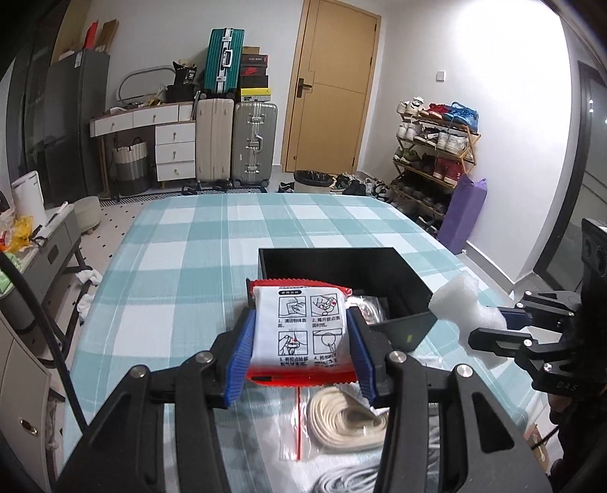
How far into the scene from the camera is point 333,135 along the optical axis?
2.320m

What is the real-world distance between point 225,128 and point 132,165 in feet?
2.720

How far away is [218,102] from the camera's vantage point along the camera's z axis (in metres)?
1.416

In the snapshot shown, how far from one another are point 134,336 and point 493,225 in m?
1.772

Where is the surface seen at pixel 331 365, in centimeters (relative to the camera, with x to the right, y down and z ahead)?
(1.3, 5.3, 9.9)

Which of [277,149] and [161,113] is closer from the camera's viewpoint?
[161,113]

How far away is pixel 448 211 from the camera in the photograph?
4.202 ft

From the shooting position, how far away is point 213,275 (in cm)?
30.8

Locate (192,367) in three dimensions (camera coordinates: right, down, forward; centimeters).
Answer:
(-3.8, 4.0, 6.8)

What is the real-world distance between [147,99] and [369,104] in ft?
7.353

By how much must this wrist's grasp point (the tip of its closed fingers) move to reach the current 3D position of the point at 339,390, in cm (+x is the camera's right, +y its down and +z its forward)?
(3.3, 8.7, 4.9)

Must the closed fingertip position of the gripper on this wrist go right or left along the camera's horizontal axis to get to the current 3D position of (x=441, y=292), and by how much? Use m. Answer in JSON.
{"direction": "right", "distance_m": 0.103}

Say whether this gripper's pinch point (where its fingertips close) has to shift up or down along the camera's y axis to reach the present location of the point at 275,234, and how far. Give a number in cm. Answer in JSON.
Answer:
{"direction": "up", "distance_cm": 6.7}

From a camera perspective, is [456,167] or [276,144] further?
[276,144]

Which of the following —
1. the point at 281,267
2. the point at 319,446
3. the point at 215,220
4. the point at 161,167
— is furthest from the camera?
the point at 161,167

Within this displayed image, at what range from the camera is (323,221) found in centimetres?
50.3

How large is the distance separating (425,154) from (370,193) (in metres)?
0.656

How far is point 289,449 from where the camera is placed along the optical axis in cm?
13.9

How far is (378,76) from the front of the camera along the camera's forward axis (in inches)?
77.38

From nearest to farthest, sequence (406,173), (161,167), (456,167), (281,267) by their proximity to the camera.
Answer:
(281,267) → (456,167) → (161,167) → (406,173)

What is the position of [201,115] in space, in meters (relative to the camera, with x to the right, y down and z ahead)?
(-0.767, -1.043, 1.435)

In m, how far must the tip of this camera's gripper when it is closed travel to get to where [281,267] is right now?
0.135

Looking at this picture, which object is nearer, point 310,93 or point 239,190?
point 239,190

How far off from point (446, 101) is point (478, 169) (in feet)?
2.093

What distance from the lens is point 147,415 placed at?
0.047m

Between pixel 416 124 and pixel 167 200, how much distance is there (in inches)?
68.79

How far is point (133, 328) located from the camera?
20.4cm
